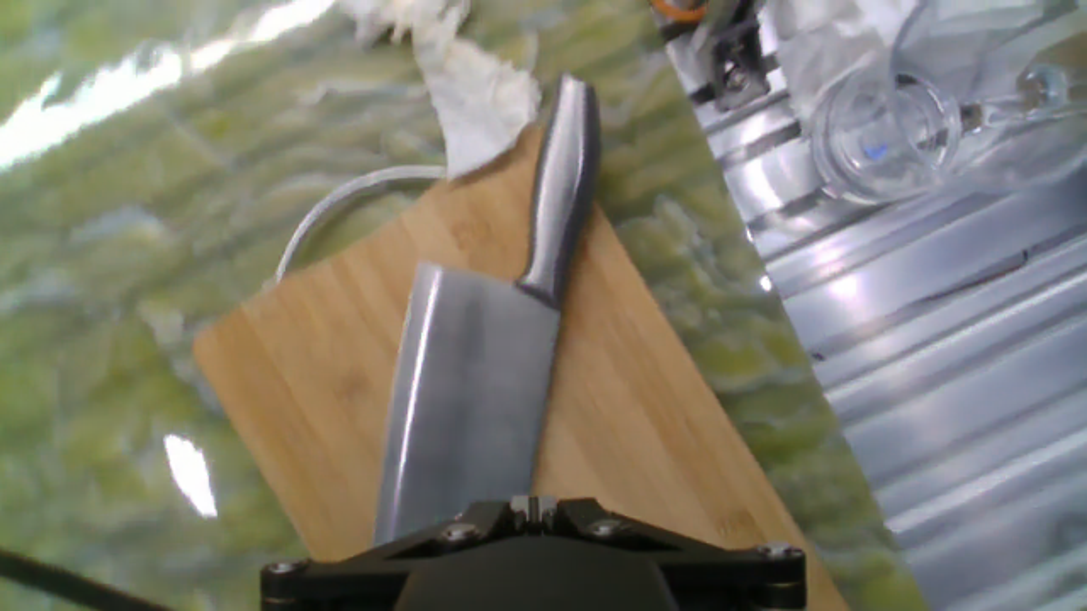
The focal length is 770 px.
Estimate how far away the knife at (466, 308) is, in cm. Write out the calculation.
Physical size ≈ 8.2 cm
Endpoints: (412, 297), (560, 328)
Apparent size = √((560 − 412)² + (328 − 297)²) = 151 px
Distance = focal length × physical size ÷ apparent size = 770 × 8.2 ÷ 151 = 41.8 cm
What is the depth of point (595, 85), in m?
0.436
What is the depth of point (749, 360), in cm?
43.4
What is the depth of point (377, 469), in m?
0.424
